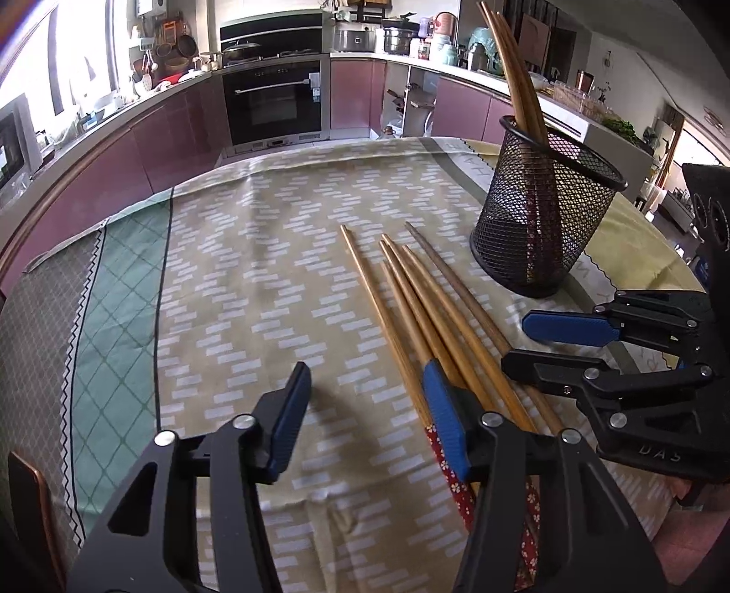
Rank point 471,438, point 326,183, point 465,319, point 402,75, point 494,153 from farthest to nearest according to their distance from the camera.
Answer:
point 402,75 → point 494,153 → point 326,183 → point 465,319 → point 471,438

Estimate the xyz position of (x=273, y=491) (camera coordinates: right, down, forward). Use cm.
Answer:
(-4.0, 8.4, 9.4)

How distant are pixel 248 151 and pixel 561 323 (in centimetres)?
249.0

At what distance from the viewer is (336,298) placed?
0.162m

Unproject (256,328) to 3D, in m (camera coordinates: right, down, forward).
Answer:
(-0.061, 0.018, 0.146)

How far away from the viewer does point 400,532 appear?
0.086 m

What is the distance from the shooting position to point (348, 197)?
0.754ft

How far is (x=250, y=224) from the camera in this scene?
7.73 inches

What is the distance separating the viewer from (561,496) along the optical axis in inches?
1.71

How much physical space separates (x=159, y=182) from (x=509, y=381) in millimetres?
1254

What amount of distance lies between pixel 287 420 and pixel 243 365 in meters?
0.062

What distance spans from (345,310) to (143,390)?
13.0 centimetres

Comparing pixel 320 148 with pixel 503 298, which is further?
pixel 320 148

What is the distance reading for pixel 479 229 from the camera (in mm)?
186

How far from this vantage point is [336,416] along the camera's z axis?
11.9 cm

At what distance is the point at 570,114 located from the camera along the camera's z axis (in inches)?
18.79

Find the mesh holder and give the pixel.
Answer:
[543, 205]

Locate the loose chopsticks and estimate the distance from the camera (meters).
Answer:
(424, 315), 0.153 meters
